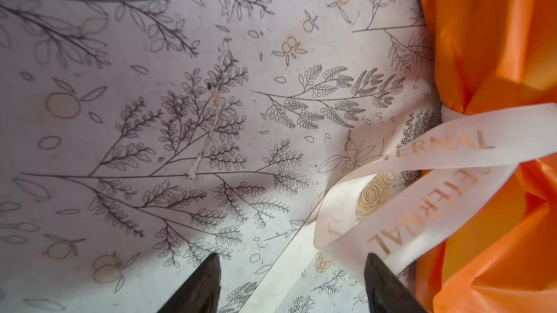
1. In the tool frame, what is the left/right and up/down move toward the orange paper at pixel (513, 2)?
11.4 cm to the right, 10.0 cm up
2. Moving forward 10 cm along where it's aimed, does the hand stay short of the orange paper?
no
